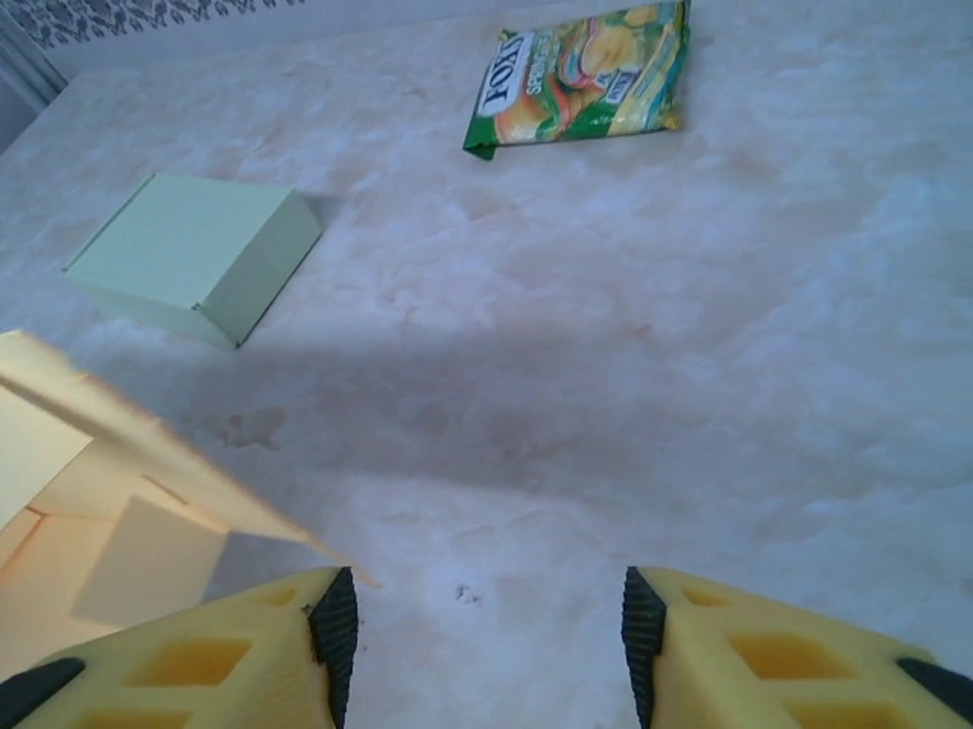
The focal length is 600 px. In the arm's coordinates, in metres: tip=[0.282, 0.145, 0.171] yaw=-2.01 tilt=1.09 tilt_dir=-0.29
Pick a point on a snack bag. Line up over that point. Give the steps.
Snack bag: pixel (596, 76)
Spot straight below the gripper: (610, 707)
Offset right in the picture ≈ 0.040 m, ignoring height (the point only appears left of the landing spot because of the viewpoint)
Offset up in the picture ≈ 0.355 m
Picture right, in the arm's axes = (cos(yaw), sin(yaw)) = (cos(-2.01), sin(-2.01)) = (-0.425, -0.905)
Picture up, in the arm's axes = (-sin(yaw), cos(yaw)) = (0.905, -0.425)
Move = offset right × picture right + offset up × picture up = 0.040 × (-0.425, -0.905) + 0.355 × (0.905, -0.425) = (0.304, -0.187) m
Target = tip + move = (0.282, 0.145) + (0.304, -0.187) = (0.586, -0.042) m
Length of the move = √(0.304² + (-0.187)²) = 0.357 m
Lined up before the move (within 0.02 m)? 0.357 ≥ 0.02, so no
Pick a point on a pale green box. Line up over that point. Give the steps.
Pale green box: pixel (198, 254)
Spot straight below the gripper: (610, 707)
Offset right in the picture ≈ -0.221 m
Offset up in the picture ≈ 0.255 m
Picture right, in the arm's axes = (cos(yaw), sin(yaw)) = (cos(-2.01), sin(-2.01)) = (-0.425, -0.905)
Picture up, in the arm's axes = (-sin(yaw), cos(yaw)) = (0.905, -0.425)
Move = offset right × picture right + offset up × picture up = -0.221 × (-0.425, -0.905) + 0.255 × (0.905, -0.425) = (0.325, 0.092) m
Target = tip + move = (0.282, 0.145) + (0.325, 0.092) = (0.607, 0.237) m
Length of the move = √(0.325² + 0.092²) = 0.338 m
Lined up before the move (within 0.02 m)? 0.338 ≥ 0.02, so no
